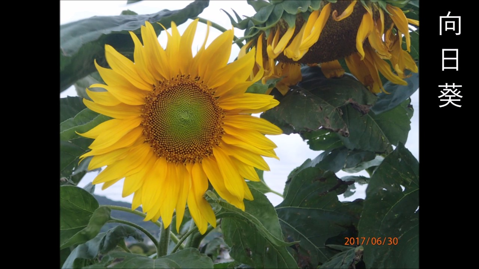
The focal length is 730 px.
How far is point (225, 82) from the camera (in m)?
0.836
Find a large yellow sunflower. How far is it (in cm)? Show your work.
Location: (180, 124)
Edge pixels: (148, 22), (206, 229)
Span in pixels = sqrt((206 - 148)^2 + (229 - 22)^2) = 215 px
Physical span: about 24.5 cm
Depth = focal length * physical span / span in pixels = 730 * 24.5 / 215 = 83.2 cm
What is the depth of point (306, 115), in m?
0.927
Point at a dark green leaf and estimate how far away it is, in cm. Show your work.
Location: (393, 212)
Edge pixels: (389, 267), (399, 143)
Span in pixels = sqrt((399 - 389)^2 + (267 - 143)^2) = 124 px
Physical span: about 16.3 cm
Depth = focal length * physical span / span in pixels = 730 * 16.3 / 124 = 96.0 cm
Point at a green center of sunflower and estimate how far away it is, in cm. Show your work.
Location: (182, 120)
Edge pixels: (172, 80), (191, 161)
Span in pixels = sqrt((191 - 172)^2 + (161 - 80)^2) = 83 px
Physical span: about 9.6 cm
Depth = focal length * physical span / span in pixels = 730 * 9.6 / 83 = 84.4 cm
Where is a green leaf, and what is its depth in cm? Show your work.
Location: (159, 262)
Edge pixels: (101, 260), (210, 260)
Span in pixels = 210 - 101 = 109 px
Physical span: about 12.3 cm
Depth = focal length * physical span / span in pixels = 730 * 12.3 / 109 = 82.4 cm
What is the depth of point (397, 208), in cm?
96.2
